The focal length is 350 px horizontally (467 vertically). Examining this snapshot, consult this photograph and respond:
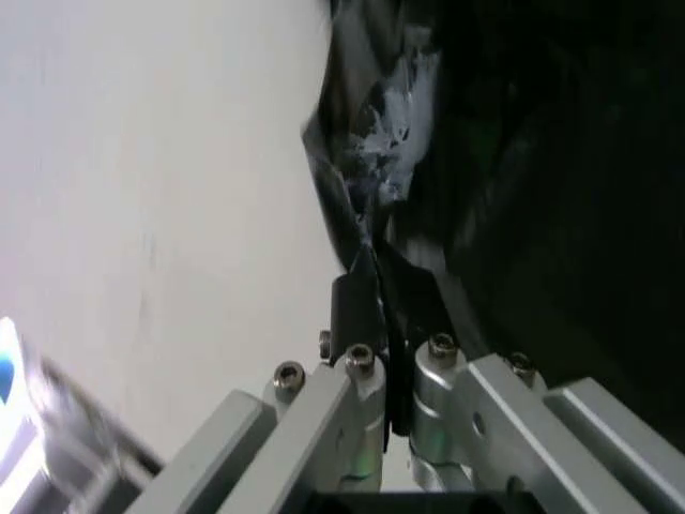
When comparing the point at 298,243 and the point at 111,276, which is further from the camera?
the point at 111,276

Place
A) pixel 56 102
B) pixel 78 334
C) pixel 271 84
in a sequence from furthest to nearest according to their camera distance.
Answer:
1. pixel 78 334
2. pixel 56 102
3. pixel 271 84

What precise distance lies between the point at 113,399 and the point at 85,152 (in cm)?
42.4

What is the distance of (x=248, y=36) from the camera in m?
0.273

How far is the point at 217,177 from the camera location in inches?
13.48

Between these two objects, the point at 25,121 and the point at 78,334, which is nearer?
the point at 25,121

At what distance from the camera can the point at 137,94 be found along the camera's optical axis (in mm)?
336

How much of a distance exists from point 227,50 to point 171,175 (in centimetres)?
13.1

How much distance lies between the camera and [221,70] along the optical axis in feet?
0.965

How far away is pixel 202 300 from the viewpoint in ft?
1.421

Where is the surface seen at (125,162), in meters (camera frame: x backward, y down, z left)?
(-0.381, -0.080, 0.236)

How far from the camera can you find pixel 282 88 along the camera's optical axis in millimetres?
282

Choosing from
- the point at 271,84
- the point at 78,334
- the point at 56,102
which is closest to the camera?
the point at 271,84

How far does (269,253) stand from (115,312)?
1.052 ft

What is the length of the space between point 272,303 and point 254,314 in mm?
33

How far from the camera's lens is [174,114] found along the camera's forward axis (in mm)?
330

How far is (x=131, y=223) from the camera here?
42.1 centimetres

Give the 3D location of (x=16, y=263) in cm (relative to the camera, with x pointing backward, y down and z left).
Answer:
(-57.0, 0.7, 53.7)

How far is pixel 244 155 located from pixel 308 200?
0.224 ft

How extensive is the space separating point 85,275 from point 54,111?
19.6cm

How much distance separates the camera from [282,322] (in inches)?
15.63

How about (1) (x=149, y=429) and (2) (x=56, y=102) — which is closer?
(2) (x=56, y=102)

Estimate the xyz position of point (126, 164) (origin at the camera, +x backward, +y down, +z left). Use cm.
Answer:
(-38.1, -7.8, 23.5)
